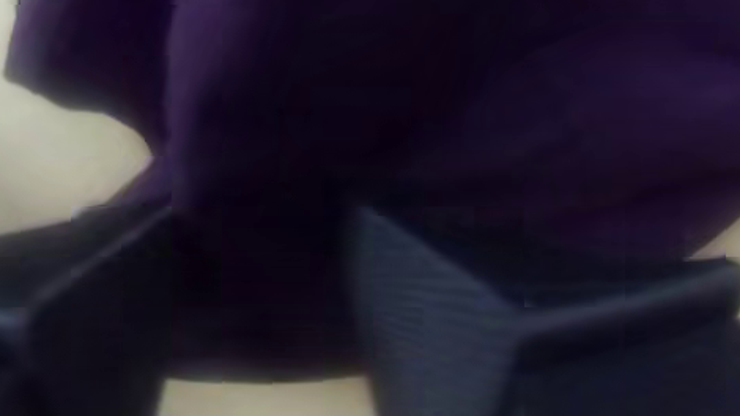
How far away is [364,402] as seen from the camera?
184mm

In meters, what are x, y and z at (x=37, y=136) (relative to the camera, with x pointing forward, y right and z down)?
(0.144, -0.102, -0.018)

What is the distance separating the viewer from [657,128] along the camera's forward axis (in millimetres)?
116

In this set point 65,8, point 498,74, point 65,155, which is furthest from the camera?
point 65,155

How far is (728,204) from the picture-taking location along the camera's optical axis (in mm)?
135

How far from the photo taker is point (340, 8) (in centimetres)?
9.2

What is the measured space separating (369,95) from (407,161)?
19mm

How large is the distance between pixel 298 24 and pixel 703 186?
0.115 metres

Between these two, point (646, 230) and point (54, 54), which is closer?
point (54, 54)

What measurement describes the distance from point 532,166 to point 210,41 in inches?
2.89

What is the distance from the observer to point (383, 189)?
11.6cm

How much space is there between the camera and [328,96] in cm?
10.0

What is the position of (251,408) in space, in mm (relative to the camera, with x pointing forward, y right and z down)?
(189, -40, 76)

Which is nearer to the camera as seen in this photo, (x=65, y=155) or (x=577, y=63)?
(x=577, y=63)

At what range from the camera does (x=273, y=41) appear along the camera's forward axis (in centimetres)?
9.0

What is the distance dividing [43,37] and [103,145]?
5.2 centimetres

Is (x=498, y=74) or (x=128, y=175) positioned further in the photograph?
(x=128, y=175)

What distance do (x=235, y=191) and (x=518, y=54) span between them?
0.067 metres

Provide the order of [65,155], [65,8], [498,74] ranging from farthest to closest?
[65,155] → [498,74] → [65,8]

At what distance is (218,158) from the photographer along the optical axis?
98 millimetres

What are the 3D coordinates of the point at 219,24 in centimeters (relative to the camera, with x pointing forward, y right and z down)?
(8.7, -2.6, -3.1)

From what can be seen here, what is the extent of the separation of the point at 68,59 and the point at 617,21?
12.5 cm

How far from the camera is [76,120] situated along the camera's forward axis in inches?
5.55
